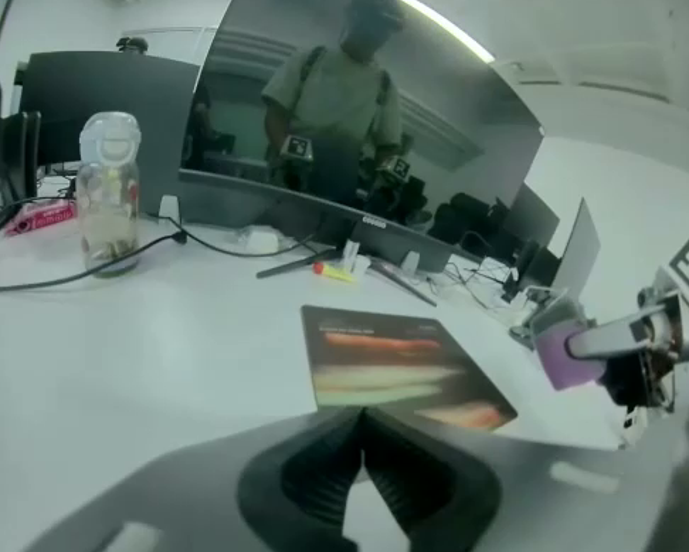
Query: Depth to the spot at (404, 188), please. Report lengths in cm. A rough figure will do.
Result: 35
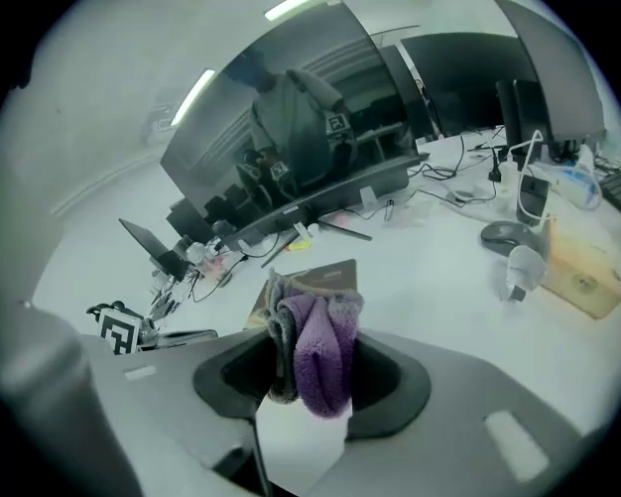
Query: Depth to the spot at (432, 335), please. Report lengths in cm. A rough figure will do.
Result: 12
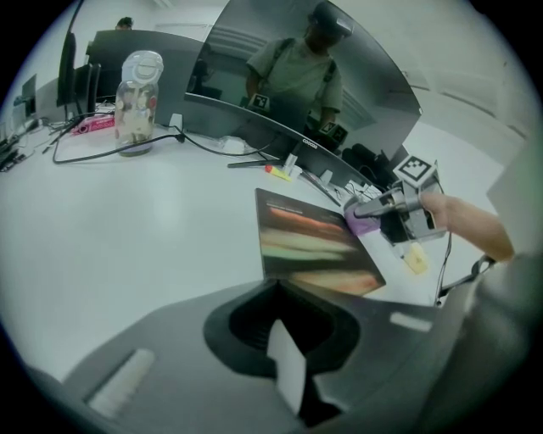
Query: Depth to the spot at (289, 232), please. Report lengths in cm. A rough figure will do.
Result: 18
